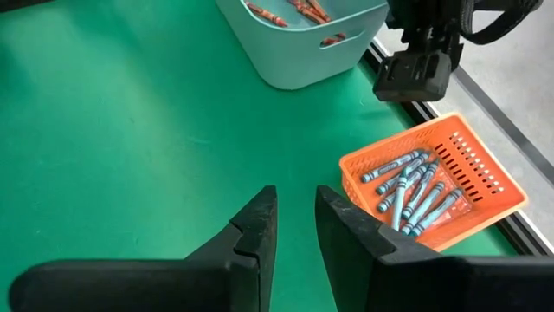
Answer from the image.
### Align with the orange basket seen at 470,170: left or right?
Compared with the jaws, the orange basket is off to the right.

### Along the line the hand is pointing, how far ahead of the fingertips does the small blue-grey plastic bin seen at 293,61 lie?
Ignoring sideways offset, the small blue-grey plastic bin is ahead of the fingertips along the gripper's axis by 24 cm.

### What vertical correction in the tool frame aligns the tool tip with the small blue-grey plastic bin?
The gripper-frame vertical offset from the gripper line to the small blue-grey plastic bin comes out to 4 cm up.

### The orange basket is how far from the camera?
Seen from the camera, the orange basket lies at a depth of 31 cm.

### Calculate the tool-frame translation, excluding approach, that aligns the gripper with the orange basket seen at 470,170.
To center the orange basket seen at 470,170 on the tool axis, the gripper moves 21 cm to the right and 7 cm down.

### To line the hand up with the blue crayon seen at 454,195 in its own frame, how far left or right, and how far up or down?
The in-plane displacement from the gripper axis to the blue crayon seen at 454,195 amounts to 19 cm to the right and 10 cm down.

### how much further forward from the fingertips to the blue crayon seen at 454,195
Along the tool axis, the blue crayon seen at 454,195 sits beyond the tool tip by 18 cm.

